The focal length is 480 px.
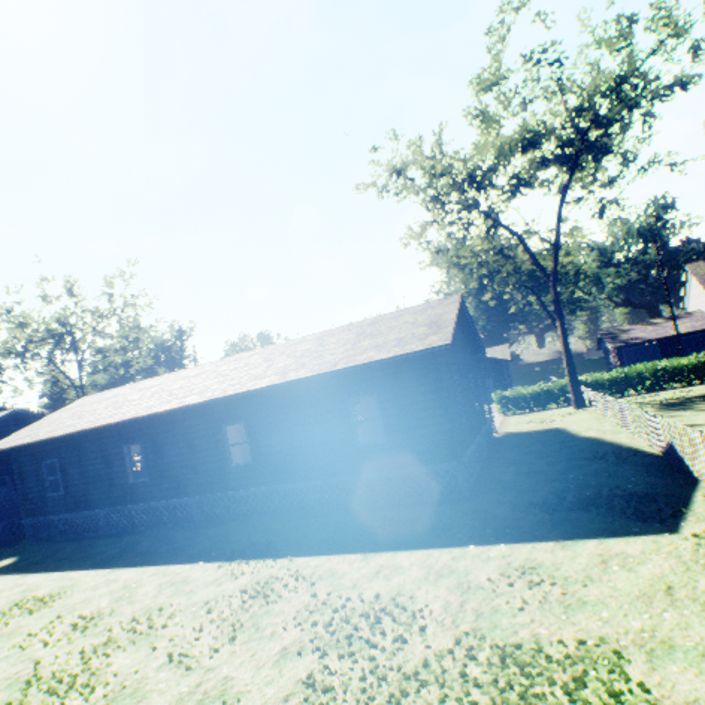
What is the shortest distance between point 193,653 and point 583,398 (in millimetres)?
30833

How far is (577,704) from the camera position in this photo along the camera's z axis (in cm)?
491

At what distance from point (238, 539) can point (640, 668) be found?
11220 millimetres

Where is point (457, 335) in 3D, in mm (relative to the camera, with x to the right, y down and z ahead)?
(4367, -645, 20798)

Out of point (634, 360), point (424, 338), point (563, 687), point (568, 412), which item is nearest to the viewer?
point (563, 687)

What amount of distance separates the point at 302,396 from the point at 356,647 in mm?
10116

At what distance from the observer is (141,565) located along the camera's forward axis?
517 inches

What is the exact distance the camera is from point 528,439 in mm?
23243

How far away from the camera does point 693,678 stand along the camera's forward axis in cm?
506

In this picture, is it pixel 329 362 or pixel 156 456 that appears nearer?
pixel 329 362

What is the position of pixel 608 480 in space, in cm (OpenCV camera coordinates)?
(686, 351, 1342)

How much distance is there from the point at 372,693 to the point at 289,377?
10.5 meters

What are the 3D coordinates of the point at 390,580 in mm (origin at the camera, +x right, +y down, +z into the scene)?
(705, 4361, 8952)

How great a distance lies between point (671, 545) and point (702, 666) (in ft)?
11.9

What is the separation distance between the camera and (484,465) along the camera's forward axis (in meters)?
18.9

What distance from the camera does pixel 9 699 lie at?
666 cm

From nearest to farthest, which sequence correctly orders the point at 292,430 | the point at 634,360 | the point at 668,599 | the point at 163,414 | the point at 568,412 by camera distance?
the point at 668,599
the point at 292,430
the point at 163,414
the point at 568,412
the point at 634,360

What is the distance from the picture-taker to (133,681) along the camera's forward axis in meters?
6.65

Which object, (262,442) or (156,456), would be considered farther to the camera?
(156,456)

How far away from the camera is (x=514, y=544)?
976 centimetres

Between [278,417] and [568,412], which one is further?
[568,412]

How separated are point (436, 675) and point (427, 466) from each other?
356 inches

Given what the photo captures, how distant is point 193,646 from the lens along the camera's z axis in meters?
7.48
